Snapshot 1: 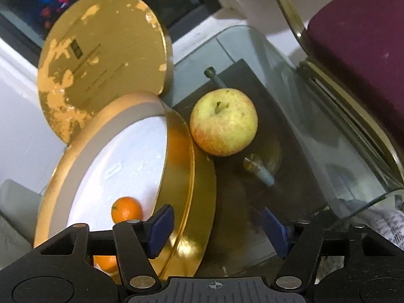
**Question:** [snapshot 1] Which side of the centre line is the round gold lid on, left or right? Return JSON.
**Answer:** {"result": "left"}

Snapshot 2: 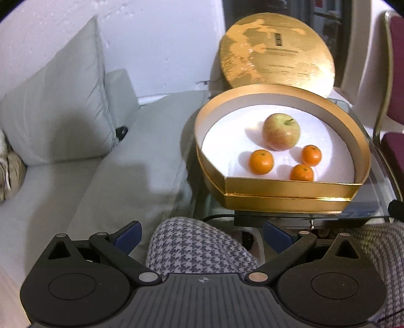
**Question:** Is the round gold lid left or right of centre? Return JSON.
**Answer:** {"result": "right"}

